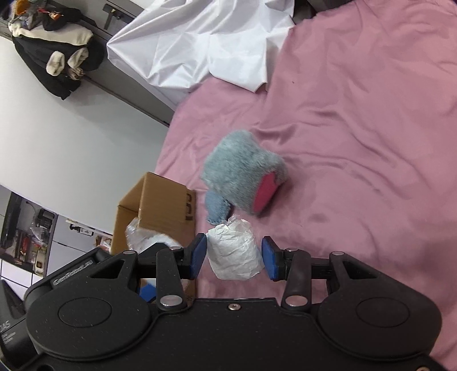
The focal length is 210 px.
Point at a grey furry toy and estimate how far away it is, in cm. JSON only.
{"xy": [245, 173], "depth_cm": 18.1}
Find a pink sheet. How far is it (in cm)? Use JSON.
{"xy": [357, 110], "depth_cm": 18.1}
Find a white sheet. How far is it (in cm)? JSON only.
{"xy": [178, 43], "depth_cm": 55.0}
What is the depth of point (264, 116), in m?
0.28
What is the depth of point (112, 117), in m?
1.28
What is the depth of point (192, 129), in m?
0.47
